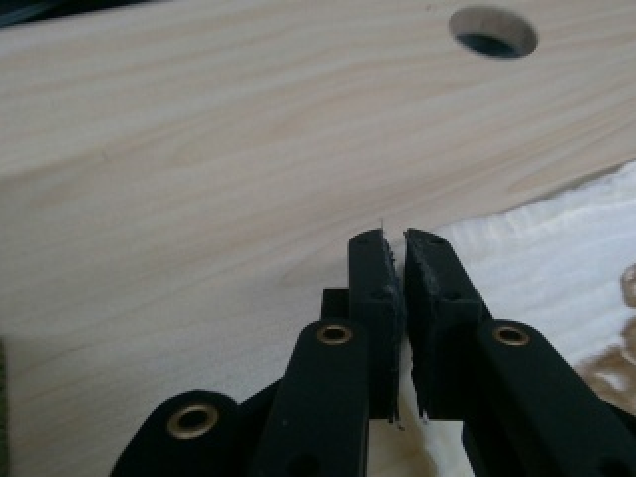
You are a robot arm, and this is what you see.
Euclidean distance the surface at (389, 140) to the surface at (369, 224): 4.5 cm
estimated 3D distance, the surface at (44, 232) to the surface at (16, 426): 6.6 cm
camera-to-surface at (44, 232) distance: 16.5 cm
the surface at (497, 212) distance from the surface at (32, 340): 16.9 cm
